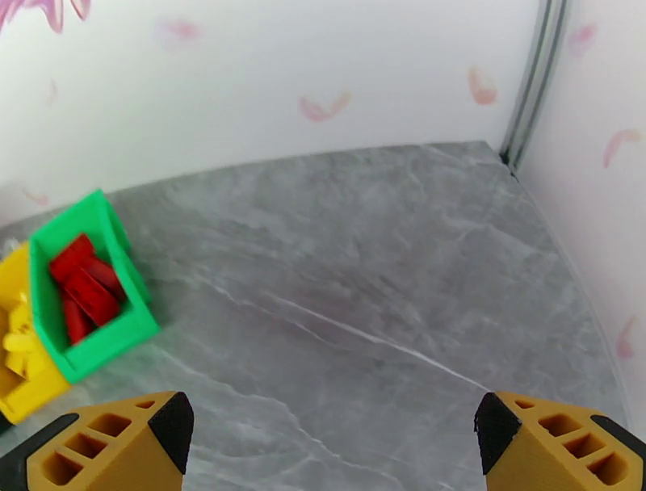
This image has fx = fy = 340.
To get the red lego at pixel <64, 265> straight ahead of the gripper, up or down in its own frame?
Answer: Down
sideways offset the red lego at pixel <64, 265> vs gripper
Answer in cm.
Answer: 30.2cm left
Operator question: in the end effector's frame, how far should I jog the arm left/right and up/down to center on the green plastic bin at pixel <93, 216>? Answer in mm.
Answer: 278mm left, 28mm down
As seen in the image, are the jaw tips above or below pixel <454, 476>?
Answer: Above
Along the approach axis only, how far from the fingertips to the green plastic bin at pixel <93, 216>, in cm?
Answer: 24.1cm
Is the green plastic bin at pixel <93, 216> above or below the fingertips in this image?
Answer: Above
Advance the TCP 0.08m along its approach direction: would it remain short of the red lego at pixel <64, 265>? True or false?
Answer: True
